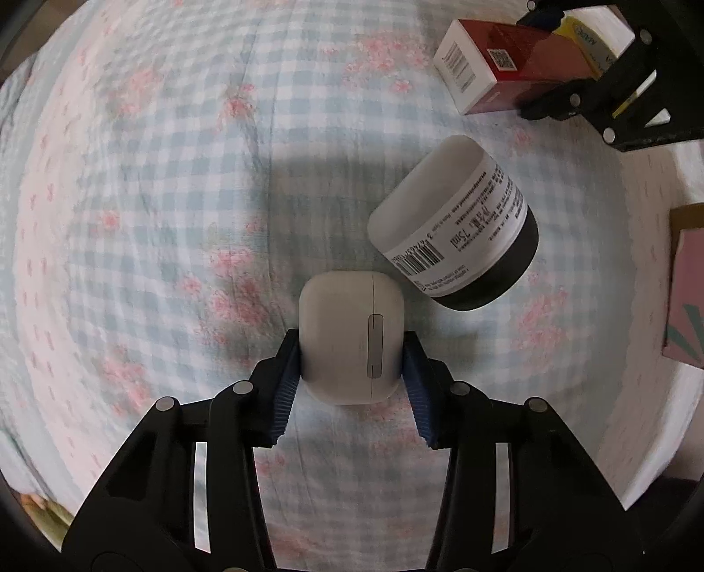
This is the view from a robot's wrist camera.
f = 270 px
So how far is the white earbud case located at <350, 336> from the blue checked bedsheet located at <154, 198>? Around 0.137 m.
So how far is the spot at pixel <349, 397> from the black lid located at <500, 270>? Around 0.082 m.
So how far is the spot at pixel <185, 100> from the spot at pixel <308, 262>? Around 0.139 m.
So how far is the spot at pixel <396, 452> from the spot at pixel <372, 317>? Around 0.091 m.
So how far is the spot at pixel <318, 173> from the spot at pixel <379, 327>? Around 0.081 m.
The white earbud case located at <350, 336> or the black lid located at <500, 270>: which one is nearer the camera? The closer one is the black lid.
